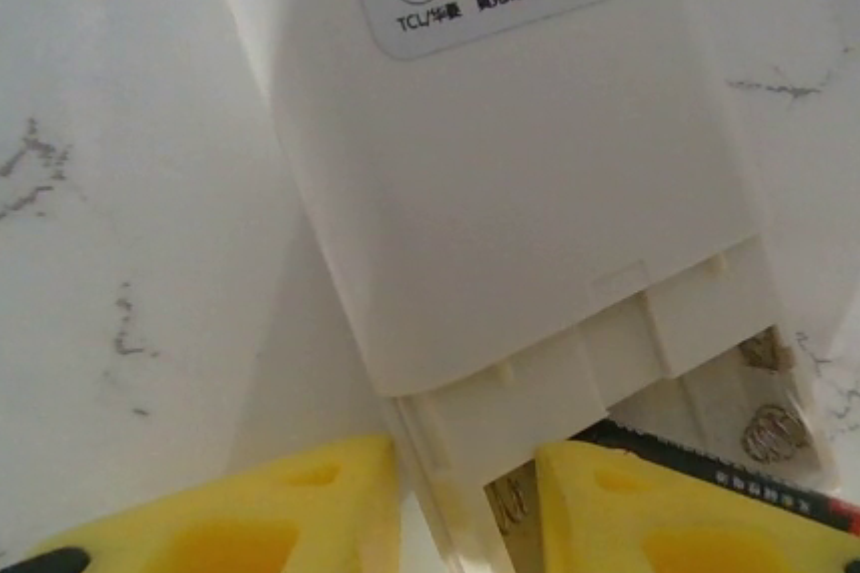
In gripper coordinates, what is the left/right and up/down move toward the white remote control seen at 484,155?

right 1 mm, up 39 mm

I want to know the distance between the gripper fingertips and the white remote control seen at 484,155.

approx 40 mm

